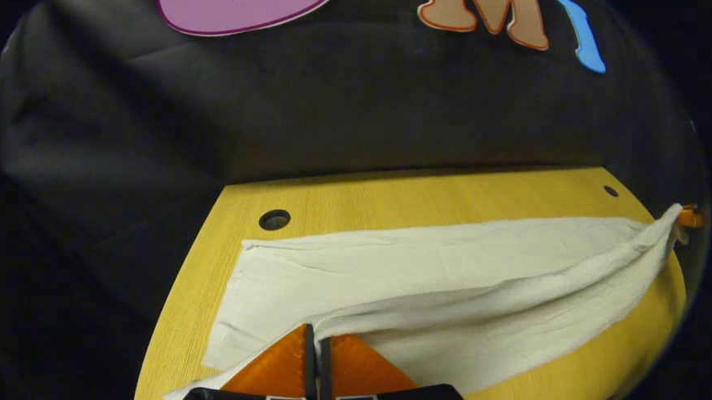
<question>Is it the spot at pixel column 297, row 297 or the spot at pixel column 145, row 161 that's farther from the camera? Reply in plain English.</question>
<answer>The more distant is the spot at pixel column 145, row 161.</answer>
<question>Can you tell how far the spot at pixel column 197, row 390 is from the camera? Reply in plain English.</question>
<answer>0.053 m, roughly.</answer>
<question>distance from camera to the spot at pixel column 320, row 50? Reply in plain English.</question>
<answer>0.261 m from the camera.</answer>
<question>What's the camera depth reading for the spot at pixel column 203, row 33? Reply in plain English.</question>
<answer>I'd estimate 0.214 m.</answer>
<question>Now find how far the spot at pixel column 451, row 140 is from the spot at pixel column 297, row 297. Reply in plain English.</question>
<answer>Best guess: 0.313 m.</answer>
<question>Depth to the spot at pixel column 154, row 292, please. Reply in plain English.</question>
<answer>Roughly 0.342 m from the viewpoint.</answer>
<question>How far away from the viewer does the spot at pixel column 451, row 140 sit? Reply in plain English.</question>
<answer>0.358 m, roughly.</answer>
